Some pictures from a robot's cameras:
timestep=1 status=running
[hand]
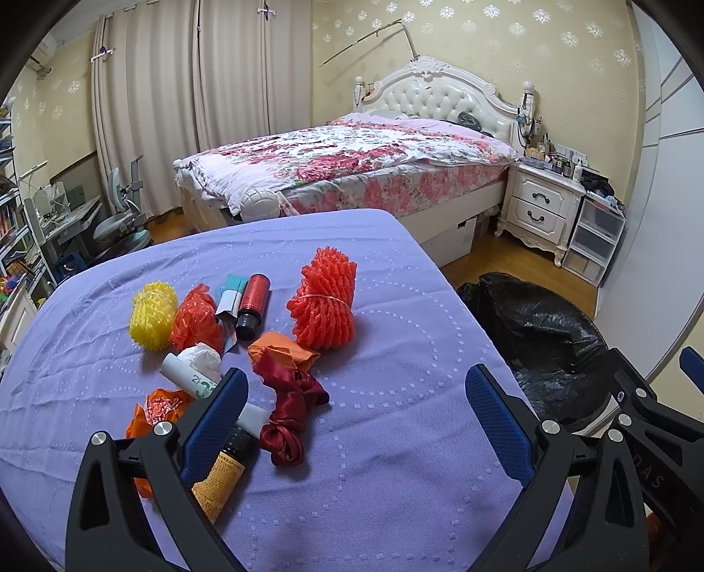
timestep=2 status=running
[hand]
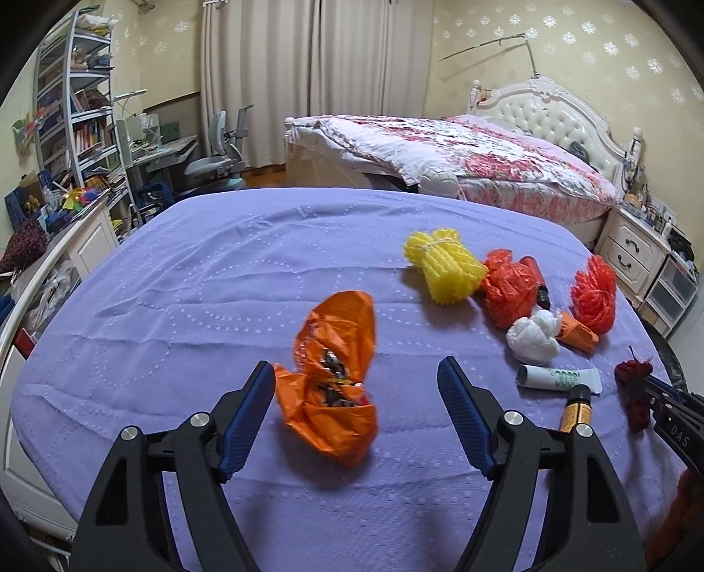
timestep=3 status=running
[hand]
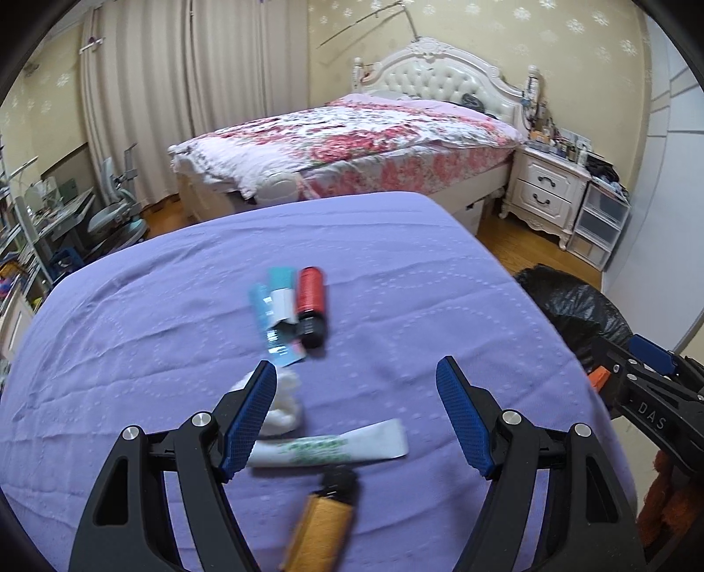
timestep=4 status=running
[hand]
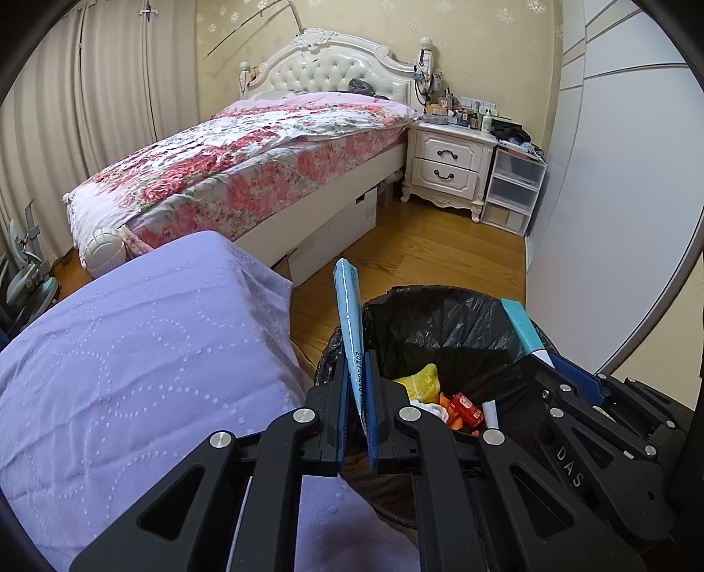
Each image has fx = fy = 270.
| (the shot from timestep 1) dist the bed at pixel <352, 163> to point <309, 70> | 285 cm |
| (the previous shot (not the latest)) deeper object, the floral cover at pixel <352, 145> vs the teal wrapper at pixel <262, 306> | the floral cover |
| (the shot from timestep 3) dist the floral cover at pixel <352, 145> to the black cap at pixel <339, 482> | 75 cm |
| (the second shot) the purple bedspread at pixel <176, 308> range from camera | 21 cm |
